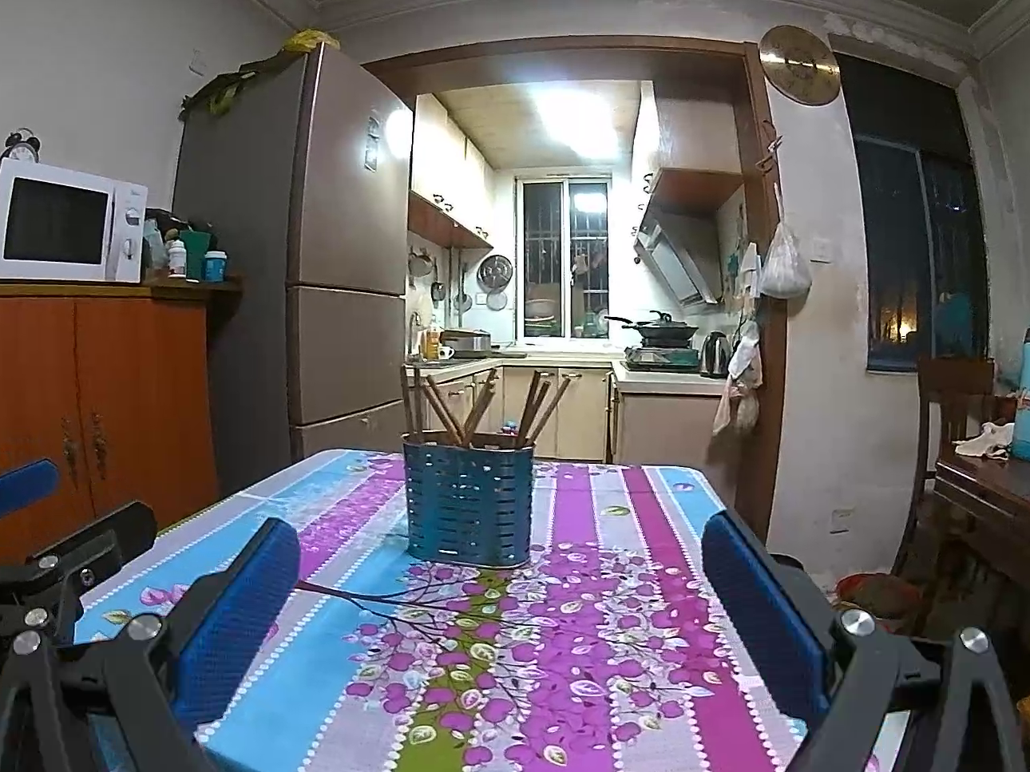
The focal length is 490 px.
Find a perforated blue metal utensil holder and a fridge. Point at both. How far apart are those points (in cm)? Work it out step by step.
Perforated blue metal utensil holder: pixel (465, 496), depth: about 52.3 cm
Fridge: pixel (292, 172), depth: about 109.1 cm
Offset in the image plane: about 83.2 cm
Depth offset = 109.1 - 52.3 = 56.8 cm
Total distance = sqrt(offset in the image plane^2 + depth offset^2) = sqrt(83.2^2 + 56.8^2) = 100.7 cm
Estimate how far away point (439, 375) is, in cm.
227.3
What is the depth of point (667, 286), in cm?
345.4
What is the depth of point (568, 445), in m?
3.487
